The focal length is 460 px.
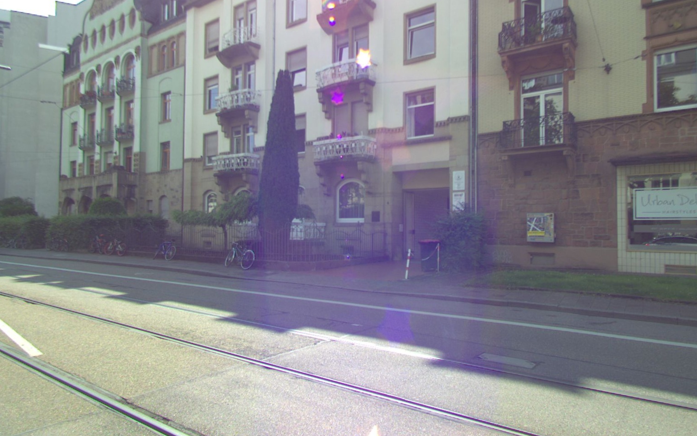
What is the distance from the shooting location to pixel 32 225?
30.1 meters

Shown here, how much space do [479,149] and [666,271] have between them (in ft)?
24.1

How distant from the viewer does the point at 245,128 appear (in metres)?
26.3

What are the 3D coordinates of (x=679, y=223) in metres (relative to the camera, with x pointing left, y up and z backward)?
(-12.19, -0.20, -16.99)

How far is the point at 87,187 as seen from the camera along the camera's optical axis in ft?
111

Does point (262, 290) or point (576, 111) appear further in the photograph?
point (576, 111)

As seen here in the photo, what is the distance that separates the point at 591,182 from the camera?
15.7 metres

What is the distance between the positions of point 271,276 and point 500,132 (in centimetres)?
958

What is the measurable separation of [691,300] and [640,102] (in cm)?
796

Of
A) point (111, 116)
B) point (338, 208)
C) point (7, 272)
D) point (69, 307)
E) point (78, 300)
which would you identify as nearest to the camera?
point (69, 307)

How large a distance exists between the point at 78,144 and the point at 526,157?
38.4 meters

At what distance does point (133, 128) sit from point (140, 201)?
5260 millimetres

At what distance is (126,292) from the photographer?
10.6 metres

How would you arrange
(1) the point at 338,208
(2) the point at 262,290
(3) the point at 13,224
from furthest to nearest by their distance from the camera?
(3) the point at 13,224
(1) the point at 338,208
(2) the point at 262,290

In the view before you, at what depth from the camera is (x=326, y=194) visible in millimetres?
22033

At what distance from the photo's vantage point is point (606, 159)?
607 inches

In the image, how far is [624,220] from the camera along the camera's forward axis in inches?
594

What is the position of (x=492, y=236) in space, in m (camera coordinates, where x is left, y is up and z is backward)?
(-5.56, -0.70, -17.67)

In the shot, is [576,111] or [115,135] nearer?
[576,111]

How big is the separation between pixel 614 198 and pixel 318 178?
12.8m

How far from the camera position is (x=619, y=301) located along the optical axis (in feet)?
32.3

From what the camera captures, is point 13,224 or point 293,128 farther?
point 13,224

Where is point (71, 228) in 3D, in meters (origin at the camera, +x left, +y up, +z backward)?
(16.10, -0.58, -26.16)
